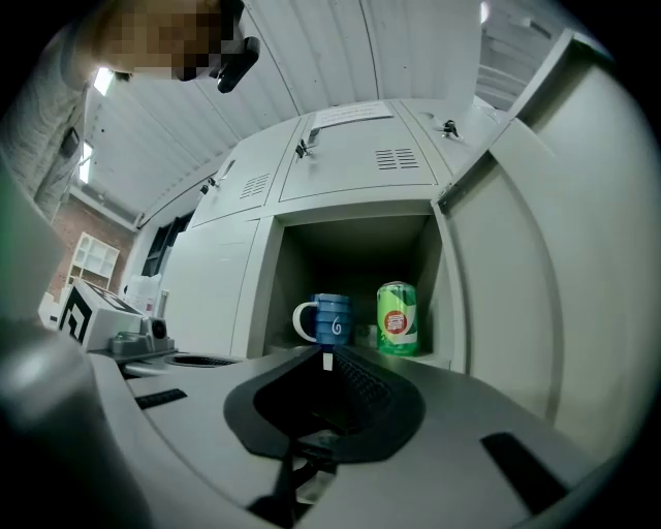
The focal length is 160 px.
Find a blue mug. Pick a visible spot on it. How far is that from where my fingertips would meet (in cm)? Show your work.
Where the fingertips would meet: at (318, 339), depth ≈ 10.7 cm
Blue mug: at (334, 309), depth ≈ 23.4 cm
Ahead = object depth - fingertip depth = 23.4 - 10.7 = 12.7 cm
Right of the fingertips ≈ 1.6 cm
Down from the fingertips ≈ 1.3 cm
Straight-line distance = sqrt(ahead^2 + right^2 + down^2) = sqrt(12.7^2 + 1.6^2 + 1.3^2) = 12.9 cm
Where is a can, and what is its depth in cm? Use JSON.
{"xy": [396, 298], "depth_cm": 21.9}
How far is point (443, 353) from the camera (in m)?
0.17
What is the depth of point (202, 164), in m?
1.52
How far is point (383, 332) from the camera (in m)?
0.21
